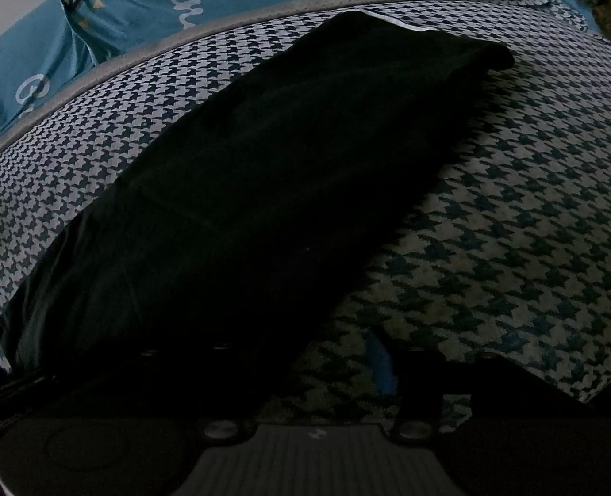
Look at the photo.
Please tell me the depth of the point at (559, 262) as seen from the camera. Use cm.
Its depth is about 17.3 cm.
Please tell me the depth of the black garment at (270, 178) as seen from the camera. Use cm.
Its depth is about 20.4 cm.
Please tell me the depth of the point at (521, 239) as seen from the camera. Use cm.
Its depth is about 18.5 cm.
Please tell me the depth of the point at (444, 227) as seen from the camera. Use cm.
Its depth is about 19.6 cm.
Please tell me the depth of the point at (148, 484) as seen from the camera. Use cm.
Its depth is about 4.0 cm.
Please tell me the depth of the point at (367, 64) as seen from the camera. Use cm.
Its depth is about 24.7 cm.
